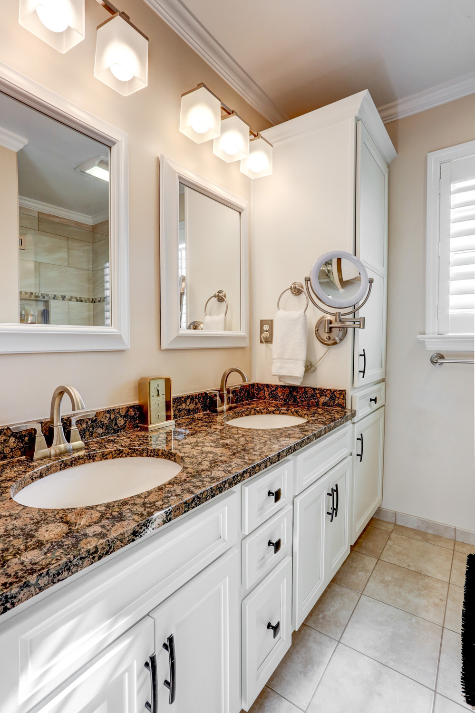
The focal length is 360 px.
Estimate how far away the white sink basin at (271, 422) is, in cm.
167.4
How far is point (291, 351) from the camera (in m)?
1.81
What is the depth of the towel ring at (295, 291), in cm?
186.9
